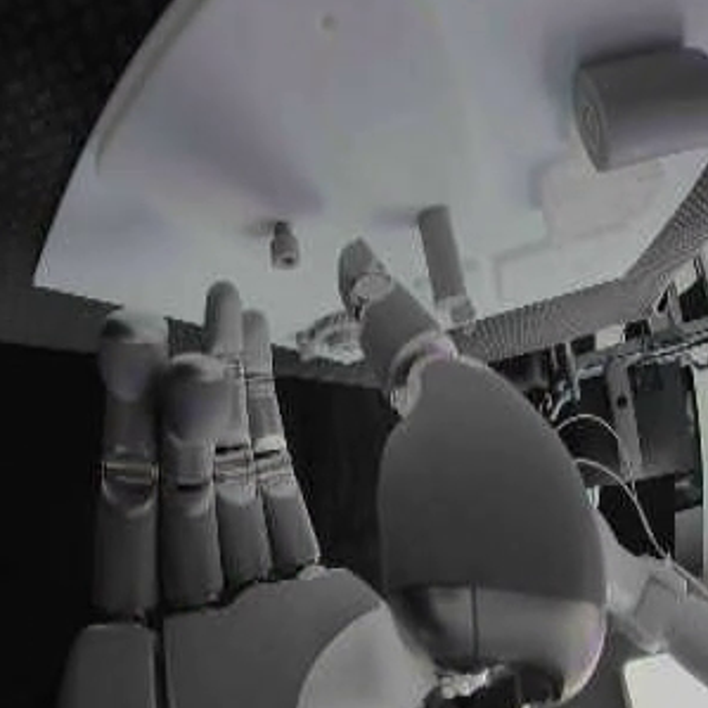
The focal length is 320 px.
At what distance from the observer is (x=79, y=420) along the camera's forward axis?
240 mm

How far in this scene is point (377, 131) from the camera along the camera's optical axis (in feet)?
0.34

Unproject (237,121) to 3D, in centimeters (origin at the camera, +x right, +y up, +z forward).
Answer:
(-3.3, 5.7, 8.4)

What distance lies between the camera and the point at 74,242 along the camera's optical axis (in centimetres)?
11.4

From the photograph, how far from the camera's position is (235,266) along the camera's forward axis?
171mm

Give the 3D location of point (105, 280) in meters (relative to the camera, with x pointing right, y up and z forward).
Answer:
(-0.144, 0.038, 0.151)

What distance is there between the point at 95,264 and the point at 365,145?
0.14 metres

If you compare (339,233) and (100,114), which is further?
(339,233)

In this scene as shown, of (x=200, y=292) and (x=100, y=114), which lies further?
(x=200, y=292)

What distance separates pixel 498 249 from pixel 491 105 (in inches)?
4.77

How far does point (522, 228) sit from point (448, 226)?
85 millimetres

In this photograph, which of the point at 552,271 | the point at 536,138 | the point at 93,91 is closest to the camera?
the point at 93,91

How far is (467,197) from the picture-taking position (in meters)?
0.16

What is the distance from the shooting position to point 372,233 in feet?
0.55

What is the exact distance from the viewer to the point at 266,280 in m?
0.20

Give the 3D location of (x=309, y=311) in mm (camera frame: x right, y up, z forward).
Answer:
(-37, 29, 263)

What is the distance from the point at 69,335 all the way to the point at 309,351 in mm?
226

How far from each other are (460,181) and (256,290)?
13.6 centimetres

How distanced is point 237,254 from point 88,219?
76 millimetres

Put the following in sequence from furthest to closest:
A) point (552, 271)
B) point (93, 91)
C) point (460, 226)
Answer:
point (552, 271)
point (460, 226)
point (93, 91)

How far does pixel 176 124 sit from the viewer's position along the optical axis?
76 mm

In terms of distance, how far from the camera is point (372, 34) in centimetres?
7.1

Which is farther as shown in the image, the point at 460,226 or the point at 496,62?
the point at 460,226
